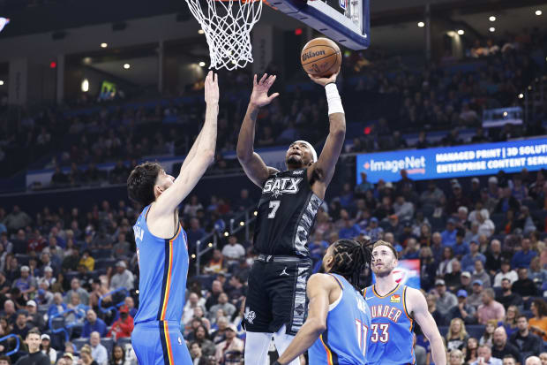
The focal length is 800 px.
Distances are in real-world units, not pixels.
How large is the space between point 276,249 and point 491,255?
9.65m

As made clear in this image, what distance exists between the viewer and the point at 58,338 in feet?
52.5

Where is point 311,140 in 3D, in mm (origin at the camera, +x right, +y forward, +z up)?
(1123, 23422, 1239)

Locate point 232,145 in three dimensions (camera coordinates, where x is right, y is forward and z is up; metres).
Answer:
(-1.24, 24.22, 1.12)

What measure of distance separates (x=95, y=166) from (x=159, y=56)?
9.50 metres

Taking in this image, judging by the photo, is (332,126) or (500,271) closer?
(332,126)

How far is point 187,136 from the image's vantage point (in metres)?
25.6

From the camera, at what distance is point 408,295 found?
22.7ft

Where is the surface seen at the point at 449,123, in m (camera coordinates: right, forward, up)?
(4.73, 21.50, 1.59)

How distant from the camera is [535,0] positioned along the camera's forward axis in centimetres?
2817

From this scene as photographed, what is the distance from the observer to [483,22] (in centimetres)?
3027

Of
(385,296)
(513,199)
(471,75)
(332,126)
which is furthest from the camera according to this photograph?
(471,75)

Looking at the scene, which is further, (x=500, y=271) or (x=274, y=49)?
(x=274, y=49)

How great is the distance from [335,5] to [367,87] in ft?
58.2

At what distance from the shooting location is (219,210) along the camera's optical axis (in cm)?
2123

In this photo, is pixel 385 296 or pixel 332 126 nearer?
pixel 332 126

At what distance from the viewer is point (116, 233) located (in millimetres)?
21109

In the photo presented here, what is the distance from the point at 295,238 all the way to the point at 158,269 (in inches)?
49.9

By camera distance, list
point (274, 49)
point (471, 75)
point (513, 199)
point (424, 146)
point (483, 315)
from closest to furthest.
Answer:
point (483, 315), point (513, 199), point (424, 146), point (471, 75), point (274, 49)

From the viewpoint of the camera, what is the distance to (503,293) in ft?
44.0

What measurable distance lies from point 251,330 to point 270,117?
64.0 feet

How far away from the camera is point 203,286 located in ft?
57.4

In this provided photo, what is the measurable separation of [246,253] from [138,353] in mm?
13494
